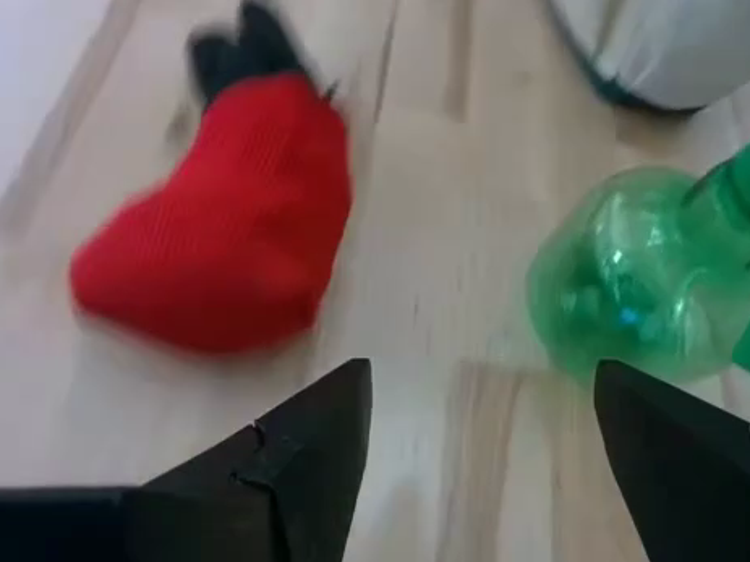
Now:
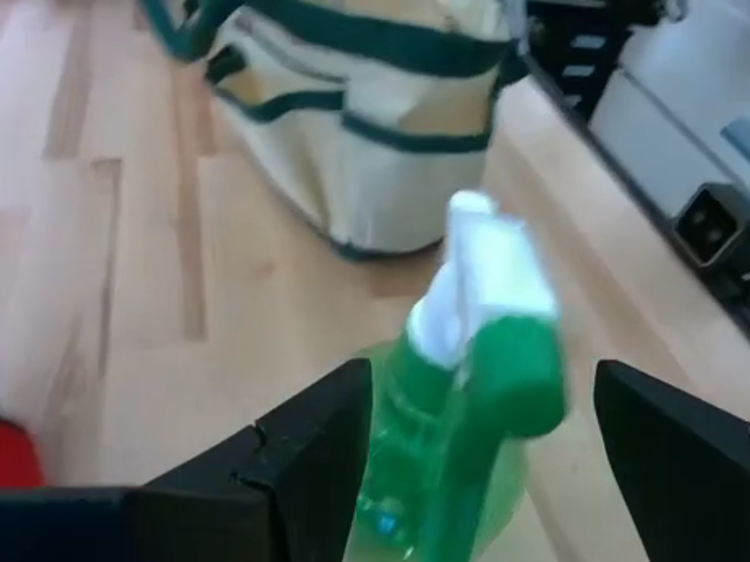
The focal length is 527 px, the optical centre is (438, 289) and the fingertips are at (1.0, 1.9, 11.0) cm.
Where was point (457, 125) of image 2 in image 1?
out of view
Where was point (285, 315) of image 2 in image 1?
[536, 126]
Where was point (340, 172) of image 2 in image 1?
out of view
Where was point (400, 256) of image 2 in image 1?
[655, 111]
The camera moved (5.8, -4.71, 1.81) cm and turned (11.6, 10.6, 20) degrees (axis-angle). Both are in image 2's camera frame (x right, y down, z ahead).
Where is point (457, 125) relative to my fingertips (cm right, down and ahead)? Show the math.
In image 1: out of view, so can't triangulate
Depth ≈ 23.4 cm
Right of the camera = (x − centre x) × depth / focal length = (457 − 438) × 23.4 / 527 = 0.8 cm
Down from the camera = (y − centre y) × depth / focal length = (125 − 289) × 23.4 / 527 = -7.3 cm
From the fingertips = (right, down, depth) − fingertips = (0.8, -7.3, 23.4) − (1.0, 1.9, 11.0) = (-0.2, -9.2, 12.4) cm
Between the fingers? no
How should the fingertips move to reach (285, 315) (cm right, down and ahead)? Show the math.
In image 1: (536, 126)
Lens distortion: small
Corrected for the turn = (536, 126) rotated by (-11.6, -10.6, -20) degrees = (397, 231)
Parallax in x = 397 − 285 = 112 px
Pixels from centre = 397 − 438 = -41 px
Depth = (focal length × move right − pixels from centre × move ahead) / parallax = (527 × 5.8 − (-41) × 1.81) / 112 = (3056.6 − (-74.21)) / 112 = 3130.81 / 112 = 28.0 cm
Right of the camera = (x − centre x) × depth / focal length = (285 − 438) × 28.0 / 527 = -8.1 cm
Down from the camera = (y − centre y) × depth / focal length = (315 − 289) × 28.0 / 527 = 1.4 cm
From the fingertips = (right, down, depth) − fingertips = (-8.1, 1.4, 28.0) − (1.0, 1.9, 11.0) = (-9.1, -0.5, 17.0) cm
Between the fingers? no
